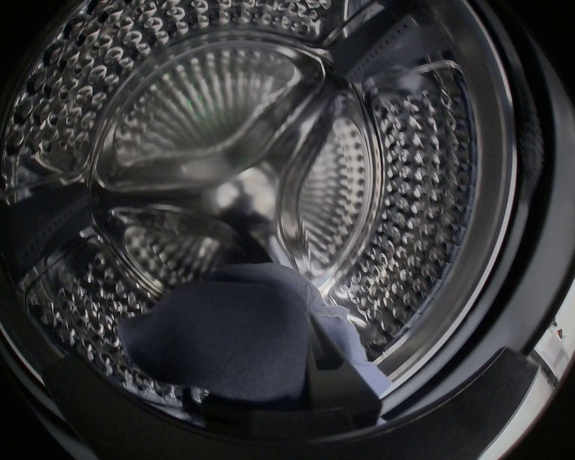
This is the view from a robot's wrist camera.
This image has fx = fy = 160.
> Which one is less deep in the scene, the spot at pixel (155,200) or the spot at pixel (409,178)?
the spot at pixel (155,200)
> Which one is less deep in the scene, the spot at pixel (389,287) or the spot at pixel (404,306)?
the spot at pixel (404,306)
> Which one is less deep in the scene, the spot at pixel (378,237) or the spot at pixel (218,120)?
the spot at pixel (218,120)
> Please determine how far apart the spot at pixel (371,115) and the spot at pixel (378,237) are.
23.0 cm
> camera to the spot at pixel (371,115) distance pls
21.1 cm
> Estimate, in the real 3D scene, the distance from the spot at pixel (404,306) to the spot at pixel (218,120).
37.6 cm
